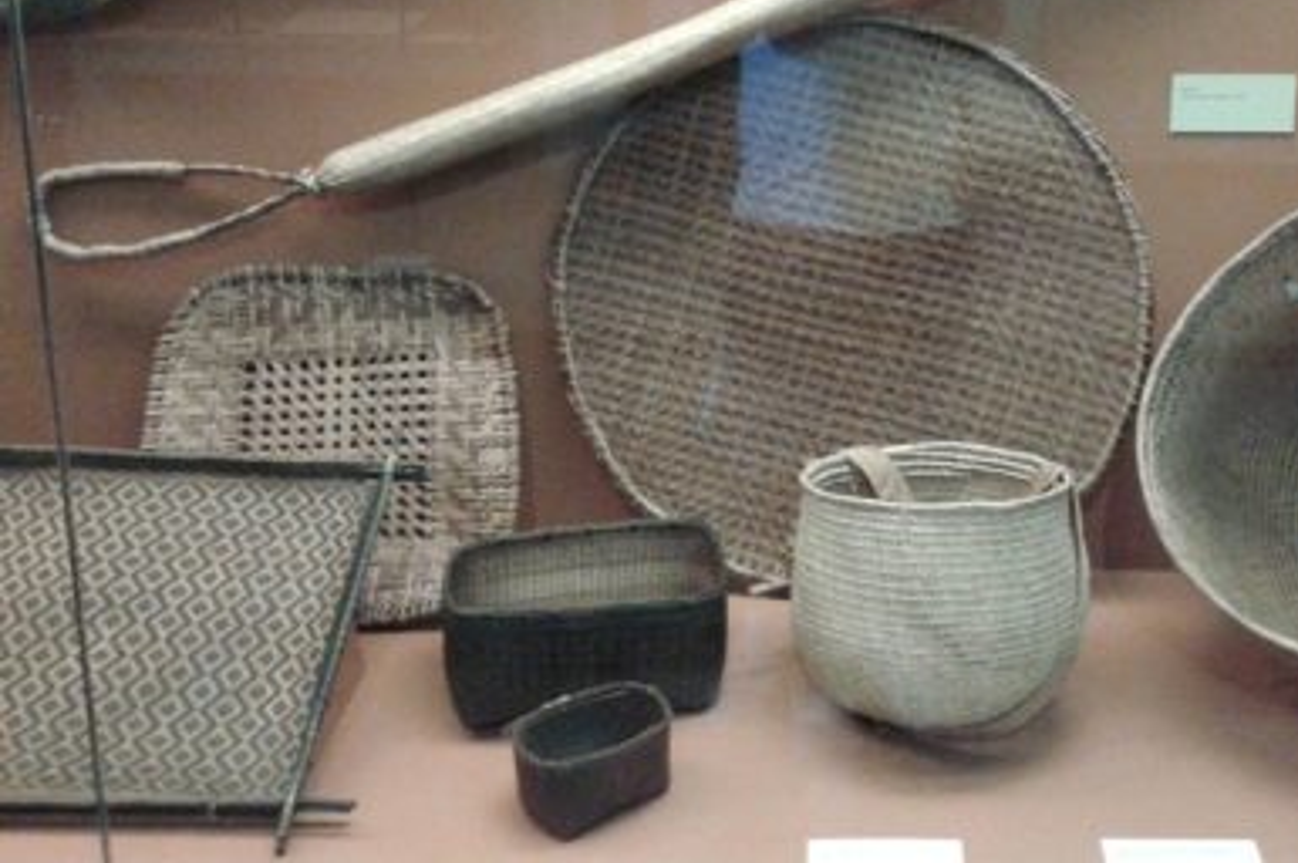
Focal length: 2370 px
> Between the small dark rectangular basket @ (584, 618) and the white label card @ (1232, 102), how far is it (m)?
Around 0.68 m.
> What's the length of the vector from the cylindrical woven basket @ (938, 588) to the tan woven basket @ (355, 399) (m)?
~0.56 m
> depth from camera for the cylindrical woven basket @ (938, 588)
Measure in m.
The cylindrical woven basket @ (938, 588) sits about 1.68 m away.
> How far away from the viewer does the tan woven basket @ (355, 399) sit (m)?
Roughly 1.95 m.
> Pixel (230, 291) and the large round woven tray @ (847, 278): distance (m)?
I get 0.51 m.
